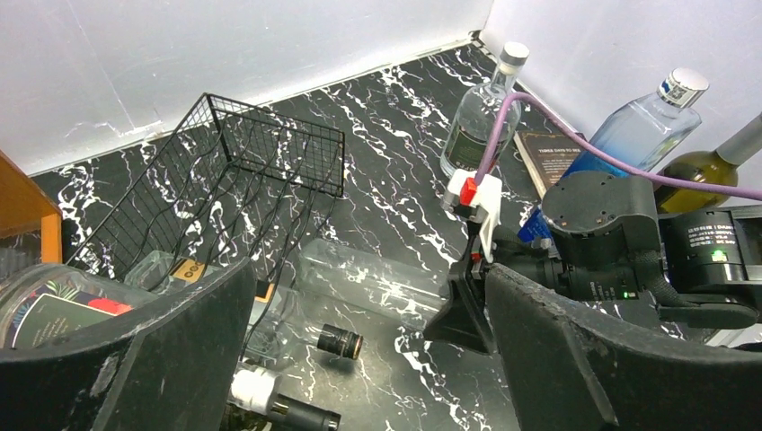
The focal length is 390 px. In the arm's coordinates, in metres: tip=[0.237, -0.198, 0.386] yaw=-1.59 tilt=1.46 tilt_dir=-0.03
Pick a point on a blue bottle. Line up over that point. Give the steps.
Blue bottle: at (642, 132)
Spot straight below the gripper: (334, 407)
Gap right in the picture ≈ 0.287 m
Gap up in the picture ≈ 0.221 m
Picture right, in the arm's axes = (cos(yaw), sin(yaw)) = (cos(-1.59), sin(-1.59)) = (-0.019, -1.000)
Picture up, in the arm's axes = (-sin(yaw), cos(yaw)) = (1.000, -0.019)
Move = gap right × picture right + gap up × picture up = 0.287 × (-0.019, -1.000) + 0.221 × (1.000, -0.019) = (0.216, -0.291) m
Target = tip + move = (0.237, -0.198) + (0.216, -0.291) = (0.453, -0.489) m
Distance to move = √(0.216² + (-0.291)²) = 0.362 m
Lined up to begin with (within 0.02 m)? 0.362 ≥ 0.02, so no
